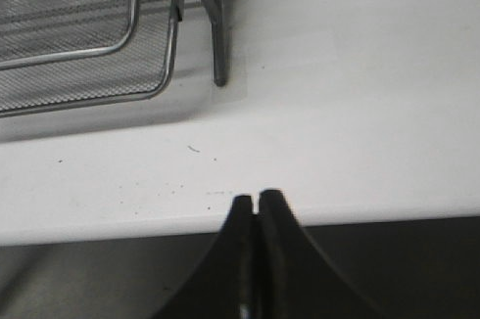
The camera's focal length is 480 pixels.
To be level with the rack near (5, 40), the gripper must still advance 370mm.
Measured sideways from the fingers, the position of the rack near (5, 40) is 251mm to the left.
